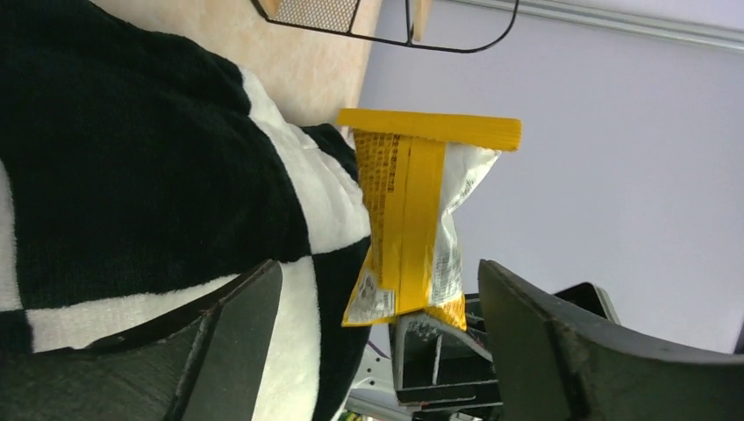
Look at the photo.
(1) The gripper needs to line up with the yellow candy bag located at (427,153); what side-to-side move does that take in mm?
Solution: 19 mm right
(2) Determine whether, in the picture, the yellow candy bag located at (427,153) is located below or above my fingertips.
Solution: above
